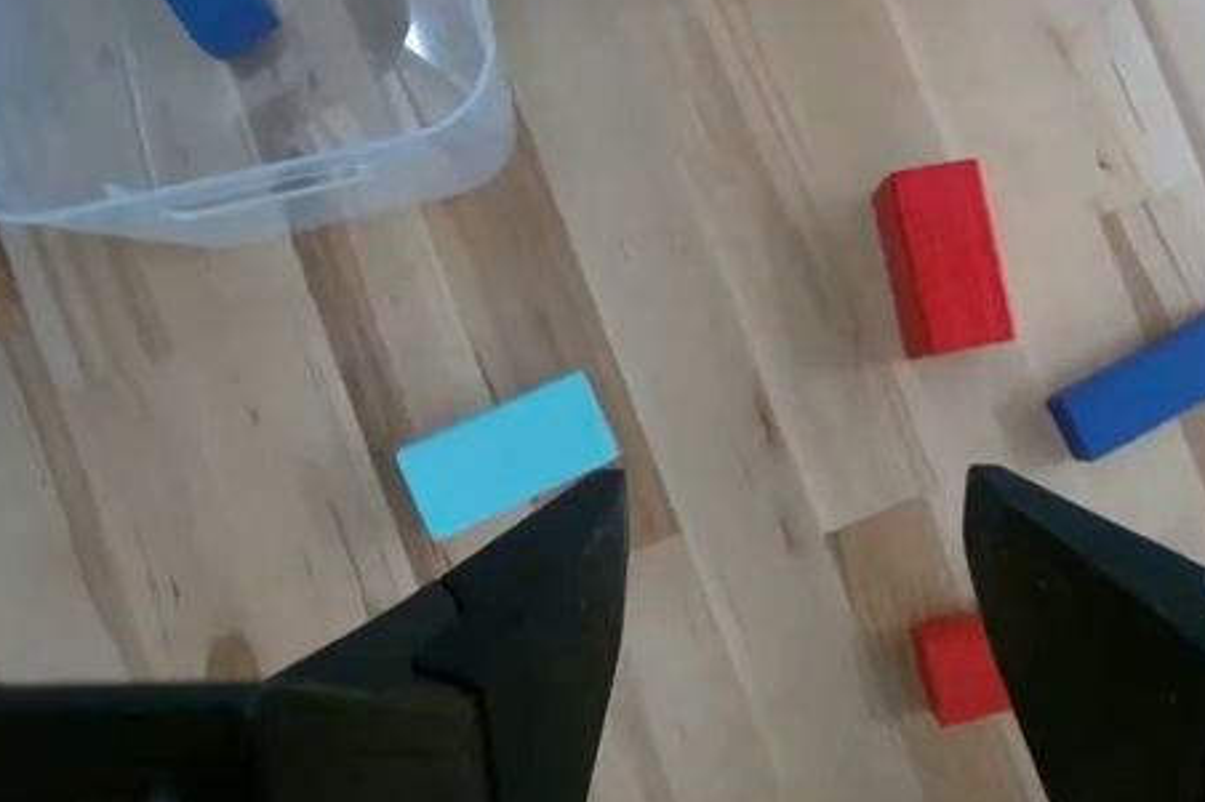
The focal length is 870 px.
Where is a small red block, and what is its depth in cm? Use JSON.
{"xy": [950, 662], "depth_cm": 28.1}
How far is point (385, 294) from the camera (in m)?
0.291
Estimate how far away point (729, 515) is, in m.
0.295
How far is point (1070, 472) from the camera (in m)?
0.305
